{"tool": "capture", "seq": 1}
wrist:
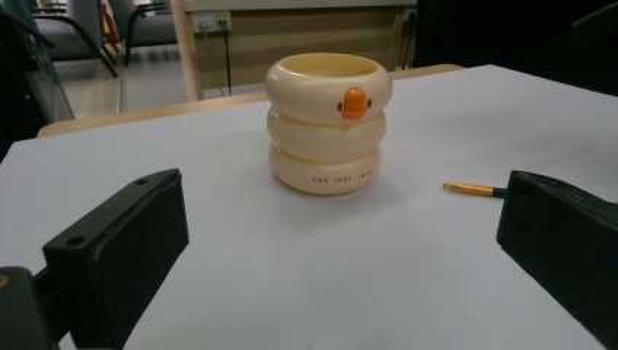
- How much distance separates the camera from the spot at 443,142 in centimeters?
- about 35.7 centimeters
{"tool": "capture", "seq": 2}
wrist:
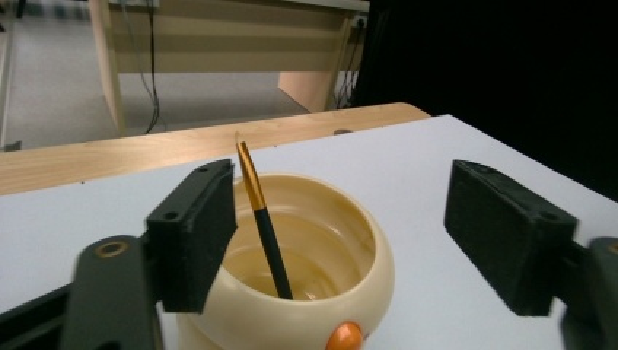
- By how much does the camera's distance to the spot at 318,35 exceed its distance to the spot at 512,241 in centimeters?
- about 161.6 centimeters
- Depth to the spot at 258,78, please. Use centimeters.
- about 246.5 centimeters
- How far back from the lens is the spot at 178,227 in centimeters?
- about 6.7 centimeters
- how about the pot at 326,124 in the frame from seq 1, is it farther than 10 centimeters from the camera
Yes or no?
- yes
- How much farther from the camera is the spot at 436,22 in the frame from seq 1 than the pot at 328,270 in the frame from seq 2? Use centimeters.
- 124.5 centimeters
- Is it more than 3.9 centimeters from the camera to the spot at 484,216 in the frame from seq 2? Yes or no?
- yes
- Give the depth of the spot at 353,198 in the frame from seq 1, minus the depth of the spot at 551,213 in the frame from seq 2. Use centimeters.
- 19.7 centimeters
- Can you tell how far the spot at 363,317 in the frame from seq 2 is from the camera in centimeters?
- about 12.1 centimeters
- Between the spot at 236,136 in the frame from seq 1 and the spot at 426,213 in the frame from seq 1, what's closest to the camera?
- the spot at 426,213 in the frame from seq 1
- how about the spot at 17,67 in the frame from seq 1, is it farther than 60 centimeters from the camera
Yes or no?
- yes
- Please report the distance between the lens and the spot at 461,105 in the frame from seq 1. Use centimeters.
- about 45.3 centimeters
